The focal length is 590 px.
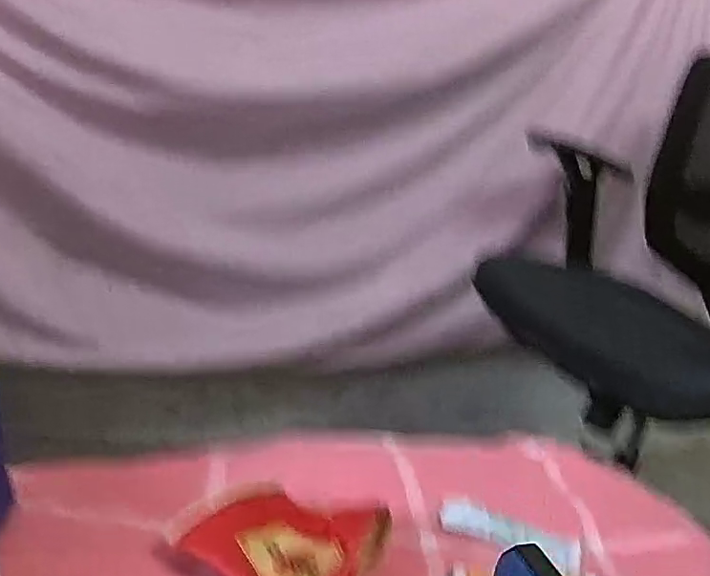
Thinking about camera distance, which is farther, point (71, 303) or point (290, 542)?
point (71, 303)

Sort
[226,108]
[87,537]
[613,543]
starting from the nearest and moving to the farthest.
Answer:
[87,537] → [613,543] → [226,108]

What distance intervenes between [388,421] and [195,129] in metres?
0.70

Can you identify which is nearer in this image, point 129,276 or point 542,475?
point 542,475

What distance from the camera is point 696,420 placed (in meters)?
0.53

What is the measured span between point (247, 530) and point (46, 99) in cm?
86.5

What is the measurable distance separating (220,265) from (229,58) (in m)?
0.35

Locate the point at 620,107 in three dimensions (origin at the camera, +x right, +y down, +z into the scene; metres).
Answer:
(0.544, -0.374, 1.063)

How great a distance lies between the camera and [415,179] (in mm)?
1034

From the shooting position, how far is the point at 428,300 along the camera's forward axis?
1063mm

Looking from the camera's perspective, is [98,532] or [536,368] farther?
[536,368]

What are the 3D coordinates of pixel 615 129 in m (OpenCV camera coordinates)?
(0.529, -0.328, 1.069)

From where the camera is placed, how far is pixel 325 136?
97.2 centimetres

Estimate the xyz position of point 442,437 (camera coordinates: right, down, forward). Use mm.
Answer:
(200, 321, 1258)

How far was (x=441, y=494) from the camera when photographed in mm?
302

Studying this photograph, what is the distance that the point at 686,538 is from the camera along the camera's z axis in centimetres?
30.0

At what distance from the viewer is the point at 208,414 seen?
113.3cm

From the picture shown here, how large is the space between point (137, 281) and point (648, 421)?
0.80m

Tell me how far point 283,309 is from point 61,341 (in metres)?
0.39

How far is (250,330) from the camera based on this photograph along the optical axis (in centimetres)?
100.7

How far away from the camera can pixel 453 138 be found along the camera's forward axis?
1035 mm

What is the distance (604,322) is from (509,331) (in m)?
0.15

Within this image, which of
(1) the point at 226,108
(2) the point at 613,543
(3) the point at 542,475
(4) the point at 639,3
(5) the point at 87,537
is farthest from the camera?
(4) the point at 639,3
